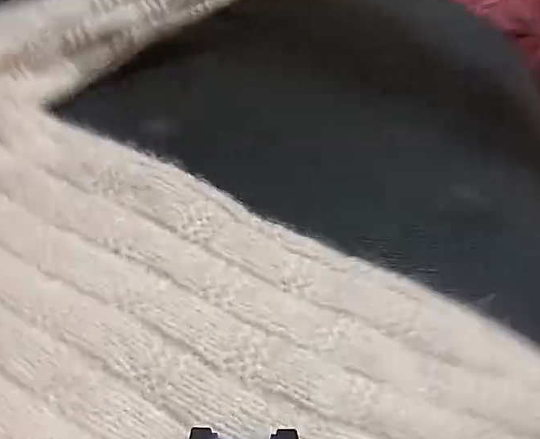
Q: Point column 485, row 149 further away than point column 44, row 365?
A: Yes.
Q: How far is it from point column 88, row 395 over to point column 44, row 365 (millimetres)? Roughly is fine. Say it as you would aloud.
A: Sixteen millimetres.
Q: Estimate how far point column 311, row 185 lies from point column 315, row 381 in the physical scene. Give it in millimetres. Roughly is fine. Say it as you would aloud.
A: Eighty-six millimetres.
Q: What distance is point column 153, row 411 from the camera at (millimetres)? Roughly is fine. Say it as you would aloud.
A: One hundred twenty-five millimetres.
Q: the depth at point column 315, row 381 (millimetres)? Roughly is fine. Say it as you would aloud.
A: One hundred thirty-eight millimetres.
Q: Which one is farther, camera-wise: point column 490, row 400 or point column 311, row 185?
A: Point column 311, row 185.
